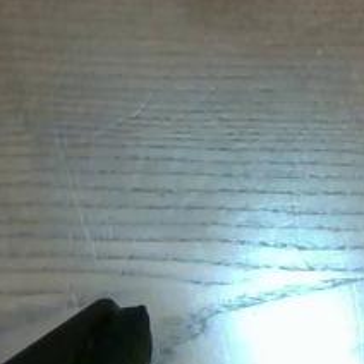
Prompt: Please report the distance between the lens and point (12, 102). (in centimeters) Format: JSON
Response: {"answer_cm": 22}

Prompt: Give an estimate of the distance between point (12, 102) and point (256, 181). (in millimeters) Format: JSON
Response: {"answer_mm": 95}

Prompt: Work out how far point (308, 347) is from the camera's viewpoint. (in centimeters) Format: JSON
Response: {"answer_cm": 25}

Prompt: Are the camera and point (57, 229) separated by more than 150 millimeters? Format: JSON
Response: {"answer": true}

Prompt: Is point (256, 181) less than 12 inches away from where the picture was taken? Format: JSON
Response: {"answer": true}

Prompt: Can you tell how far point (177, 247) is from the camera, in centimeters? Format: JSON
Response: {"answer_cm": 24}

